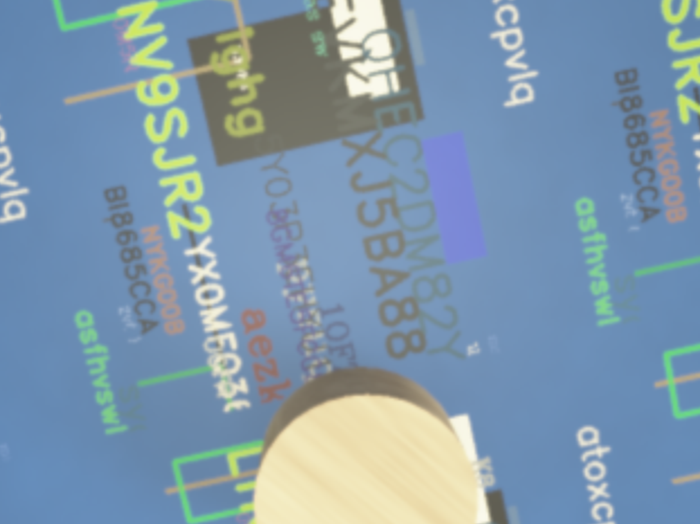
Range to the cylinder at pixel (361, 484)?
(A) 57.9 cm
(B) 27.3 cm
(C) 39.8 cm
(B) 27.3 cm
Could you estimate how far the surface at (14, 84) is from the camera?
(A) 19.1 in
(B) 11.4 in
(B) 11.4 in
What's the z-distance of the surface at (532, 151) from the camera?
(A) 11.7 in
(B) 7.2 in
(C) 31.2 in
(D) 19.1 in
(A) 11.7 in
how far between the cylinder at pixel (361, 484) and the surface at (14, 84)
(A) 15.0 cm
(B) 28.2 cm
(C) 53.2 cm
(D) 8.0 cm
(A) 15.0 cm
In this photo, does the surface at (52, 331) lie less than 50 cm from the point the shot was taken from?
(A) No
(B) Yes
(B) Yes
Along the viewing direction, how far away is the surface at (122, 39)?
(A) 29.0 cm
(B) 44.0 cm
(A) 29.0 cm
